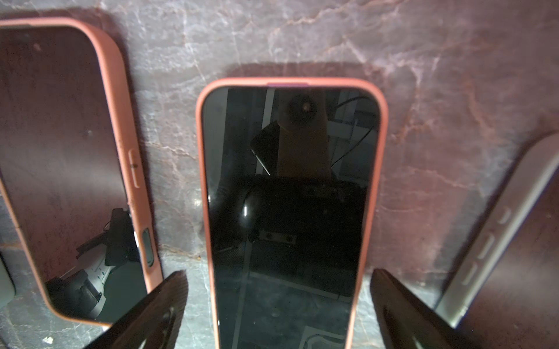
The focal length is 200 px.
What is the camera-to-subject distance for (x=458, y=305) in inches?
3.57

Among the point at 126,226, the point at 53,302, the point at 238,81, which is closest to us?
the point at 238,81

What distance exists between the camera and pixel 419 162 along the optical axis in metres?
0.087

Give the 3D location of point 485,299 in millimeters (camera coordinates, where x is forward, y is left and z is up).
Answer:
(90, -97, -55)

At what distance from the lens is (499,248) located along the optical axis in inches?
3.18

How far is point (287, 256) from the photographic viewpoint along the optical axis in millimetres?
98

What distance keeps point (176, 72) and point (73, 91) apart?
0.047 meters

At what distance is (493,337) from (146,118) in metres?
0.196

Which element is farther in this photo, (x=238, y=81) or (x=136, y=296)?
(x=136, y=296)

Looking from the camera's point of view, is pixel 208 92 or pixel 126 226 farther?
pixel 126 226

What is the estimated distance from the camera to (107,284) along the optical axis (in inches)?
4.59

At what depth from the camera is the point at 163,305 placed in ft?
0.264

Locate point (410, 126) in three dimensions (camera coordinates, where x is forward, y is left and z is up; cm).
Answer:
(8.4, -5.8, 1.8)

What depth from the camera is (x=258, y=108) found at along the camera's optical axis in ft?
0.266

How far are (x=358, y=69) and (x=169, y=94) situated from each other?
0.084 m

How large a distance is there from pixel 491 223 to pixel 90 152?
0.186 metres

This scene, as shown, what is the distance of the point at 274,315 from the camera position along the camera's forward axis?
0.108 m
